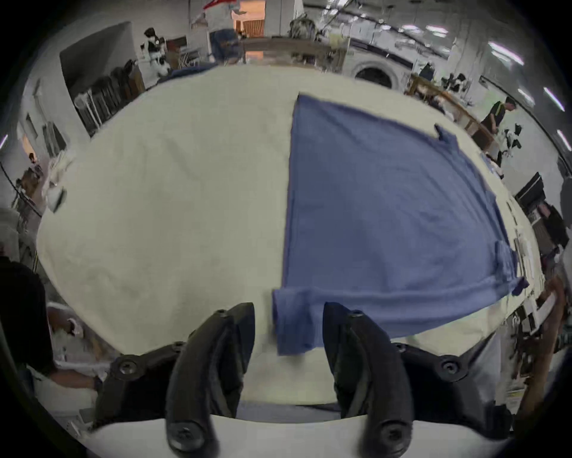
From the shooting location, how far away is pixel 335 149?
0.250 m

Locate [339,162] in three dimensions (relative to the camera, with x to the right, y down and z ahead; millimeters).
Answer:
(81, -103, 238)

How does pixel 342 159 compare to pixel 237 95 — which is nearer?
pixel 342 159

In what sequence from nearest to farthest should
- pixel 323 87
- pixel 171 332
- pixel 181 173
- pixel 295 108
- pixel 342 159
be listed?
1. pixel 171 332
2. pixel 181 173
3. pixel 342 159
4. pixel 295 108
5. pixel 323 87

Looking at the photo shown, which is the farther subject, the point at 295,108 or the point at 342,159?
the point at 295,108

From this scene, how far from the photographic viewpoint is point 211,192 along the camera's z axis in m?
0.200

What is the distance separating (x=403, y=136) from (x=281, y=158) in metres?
0.340

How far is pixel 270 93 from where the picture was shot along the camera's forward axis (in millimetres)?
348

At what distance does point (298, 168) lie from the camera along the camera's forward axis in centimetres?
22.4

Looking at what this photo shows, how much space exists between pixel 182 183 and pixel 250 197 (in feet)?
0.338

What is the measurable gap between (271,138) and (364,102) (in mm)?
401

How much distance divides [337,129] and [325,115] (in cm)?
5.6

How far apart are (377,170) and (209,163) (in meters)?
0.260

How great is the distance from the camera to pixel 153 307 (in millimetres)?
158

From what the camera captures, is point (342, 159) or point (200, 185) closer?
point (200, 185)

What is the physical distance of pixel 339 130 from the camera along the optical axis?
0.283m

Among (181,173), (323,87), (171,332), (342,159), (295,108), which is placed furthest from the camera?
(323,87)

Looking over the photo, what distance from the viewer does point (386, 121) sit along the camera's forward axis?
326 mm

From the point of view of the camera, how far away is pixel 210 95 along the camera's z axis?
33.5 cm

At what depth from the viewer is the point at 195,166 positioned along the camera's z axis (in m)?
0.210

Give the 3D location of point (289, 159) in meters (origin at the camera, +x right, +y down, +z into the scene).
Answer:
(0.004, -0.100, 0.229)

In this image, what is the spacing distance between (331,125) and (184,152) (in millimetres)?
271

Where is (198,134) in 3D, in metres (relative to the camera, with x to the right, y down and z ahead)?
(-0.155, -0.168, 0.243)
